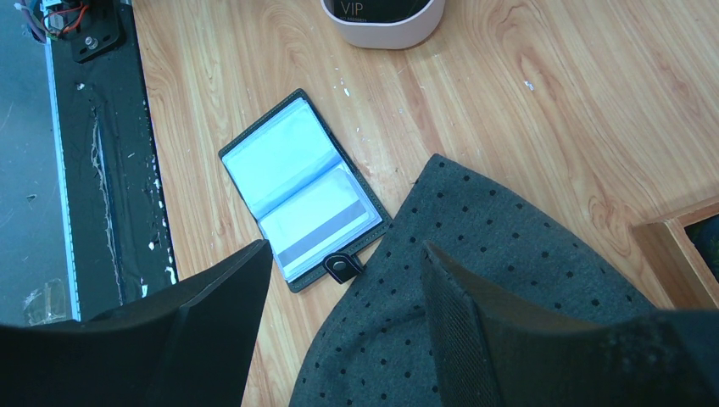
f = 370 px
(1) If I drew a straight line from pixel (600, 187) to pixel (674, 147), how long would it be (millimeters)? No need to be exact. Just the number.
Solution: 55
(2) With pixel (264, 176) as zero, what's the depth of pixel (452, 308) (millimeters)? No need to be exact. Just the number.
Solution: -231
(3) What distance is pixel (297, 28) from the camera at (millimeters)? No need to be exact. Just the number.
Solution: 359
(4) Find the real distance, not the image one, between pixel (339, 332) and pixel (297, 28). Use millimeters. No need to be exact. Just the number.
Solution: 286
